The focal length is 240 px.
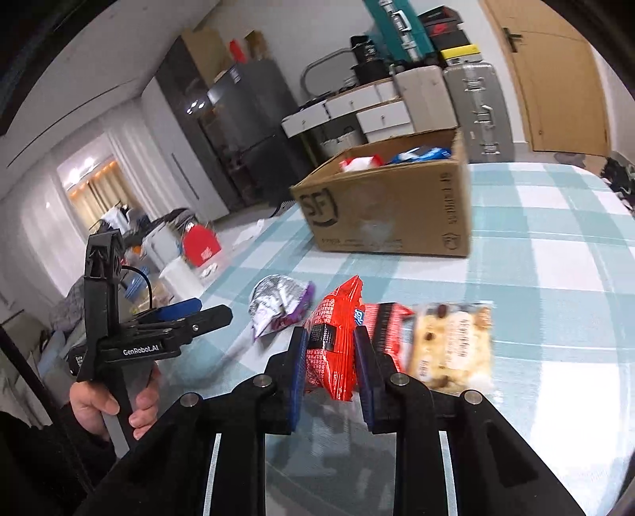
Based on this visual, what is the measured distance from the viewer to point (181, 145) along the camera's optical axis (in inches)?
104.35

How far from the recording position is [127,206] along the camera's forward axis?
3.650 m

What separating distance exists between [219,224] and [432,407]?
12.220 feet

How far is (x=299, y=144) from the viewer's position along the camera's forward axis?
2.128 metres

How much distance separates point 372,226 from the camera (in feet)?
0.929

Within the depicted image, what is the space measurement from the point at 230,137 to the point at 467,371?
2.890 meters

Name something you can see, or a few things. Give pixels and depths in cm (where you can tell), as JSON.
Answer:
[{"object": "counter", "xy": [555, 246]}, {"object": "open cardboard box", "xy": [392, 210], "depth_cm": 25.3}, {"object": "red snack packet", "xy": [335, 337], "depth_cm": 12.3}, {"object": "pale biscuit packet", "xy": [452, 343], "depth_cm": 15.9}, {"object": "crumpled silver-and-purple bag", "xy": [278, 304], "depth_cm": 22.7}, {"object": "blue packet", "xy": [420, 153], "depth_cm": 26.3}]

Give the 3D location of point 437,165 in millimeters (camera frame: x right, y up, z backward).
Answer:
(99, 100, -191)

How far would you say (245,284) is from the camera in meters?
0.396

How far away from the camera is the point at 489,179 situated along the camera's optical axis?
34.9 centimetres

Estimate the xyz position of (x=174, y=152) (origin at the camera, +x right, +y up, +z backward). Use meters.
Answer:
(-2.311, 1.837, -2.772)

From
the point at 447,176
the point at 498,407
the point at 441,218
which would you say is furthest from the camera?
the point at 441,218

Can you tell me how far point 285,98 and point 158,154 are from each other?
2412 mm

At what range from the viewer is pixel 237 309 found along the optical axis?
1.141ft

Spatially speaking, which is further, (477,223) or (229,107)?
(229,107)

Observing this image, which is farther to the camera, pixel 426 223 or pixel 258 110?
pixel 258 110

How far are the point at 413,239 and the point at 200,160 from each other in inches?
135.47

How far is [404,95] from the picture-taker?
1.316 m
